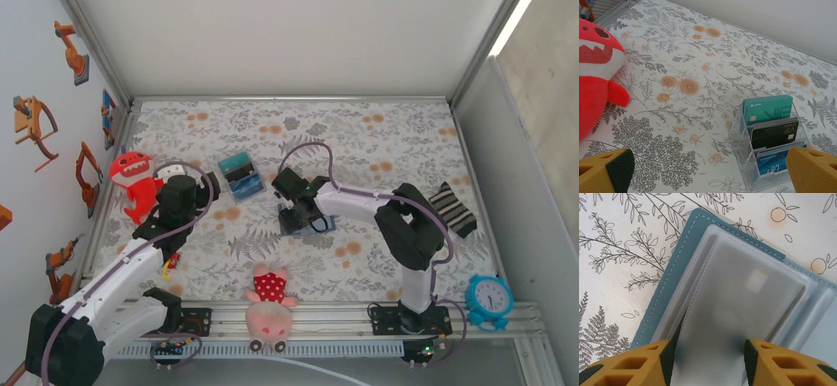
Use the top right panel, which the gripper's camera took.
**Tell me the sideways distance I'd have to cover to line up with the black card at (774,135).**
I'd say 10.0cm right.

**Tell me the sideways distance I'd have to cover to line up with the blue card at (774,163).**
I'd say 9.6cm right.

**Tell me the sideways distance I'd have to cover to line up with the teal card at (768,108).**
I'd say 9.4cm right.

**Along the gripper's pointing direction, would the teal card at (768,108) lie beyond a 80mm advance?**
Yep

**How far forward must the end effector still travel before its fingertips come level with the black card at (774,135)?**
12.2cm from the fingertips.

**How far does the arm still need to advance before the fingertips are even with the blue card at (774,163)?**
Approximately 9.6cm.

